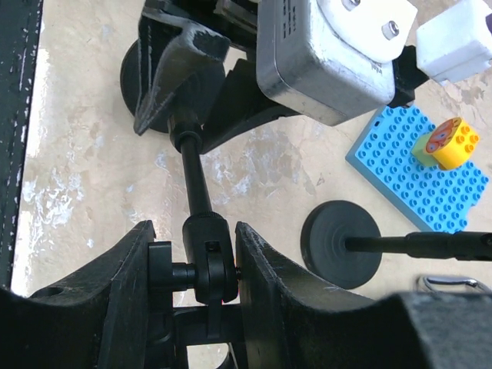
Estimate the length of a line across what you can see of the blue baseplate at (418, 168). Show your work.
Actual span ≈ 18.8 cm
Endpoints: (369, 122), (466, 214)
Span in pixels = √((466 - 369)² + (214 - 122)²) = 134 px
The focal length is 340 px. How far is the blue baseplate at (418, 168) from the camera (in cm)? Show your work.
Distance from the camera = focal length · actual span / span in pixels = 340 · 18.8 / 134 = 47.7 cm
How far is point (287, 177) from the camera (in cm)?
41.6
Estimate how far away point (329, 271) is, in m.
0.395
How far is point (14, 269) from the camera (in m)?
0.325
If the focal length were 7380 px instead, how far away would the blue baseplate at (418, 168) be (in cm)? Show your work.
Distance from the camera = focal length · actual span / span in pixels = 7380 · 18.8 / 134 = 1035.4 cm
